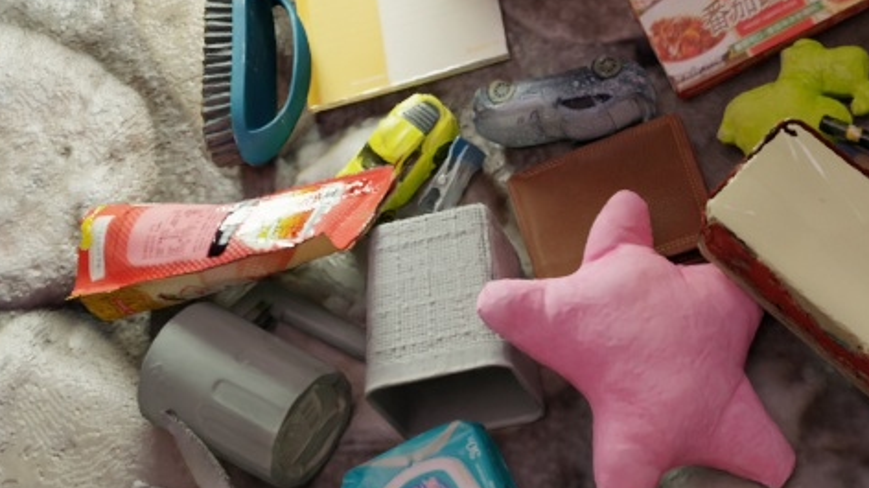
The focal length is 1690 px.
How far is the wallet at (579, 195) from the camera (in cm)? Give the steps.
Opposite edges: (521, 237), (703, 176)
Actual size ≈ 12.0 cm
Size in pixels = √((703 − 521)² + (237 − 176)²) = 192 px
Depth = focal length × actual size ÷ size in pixels = 1690 × 12.0 ÷ 192 = 105.6 cm
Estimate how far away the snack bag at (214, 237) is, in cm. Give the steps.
Opposite edges: (76, 259), (375, 220)
Actual size ≈ 18.9 cm
Size in pixels = √((375 − 76)² + (259 − 220)²) = 302 px
Depth = focal length × actual size ÷ size in pixels = 1690 × 18.9 ÷ 302 = 105.8 cm
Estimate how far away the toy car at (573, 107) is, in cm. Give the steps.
Opposite edges: (464, 125), (653, 81)
Actual size ≈ 12.4 cm
Size in pixels = √((653 − 464)² + (125 − 81)²) = 194 px
Depth = focal length × actual size ÷ size in pixels = 1690 × 12.4 ÷ 194 = 108.0 cm
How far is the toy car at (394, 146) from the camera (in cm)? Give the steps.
Opposite edges: (453, 114), (379, 214)
Actual size ≈ 8.2 cm
Size in pixels = √((453 − 379)² + (214 − 114)²) = 124 px
Depth = focal length × actual size ÷ size in pixels = 1690 × 8.2 ÷ 124 = 111.8 cm
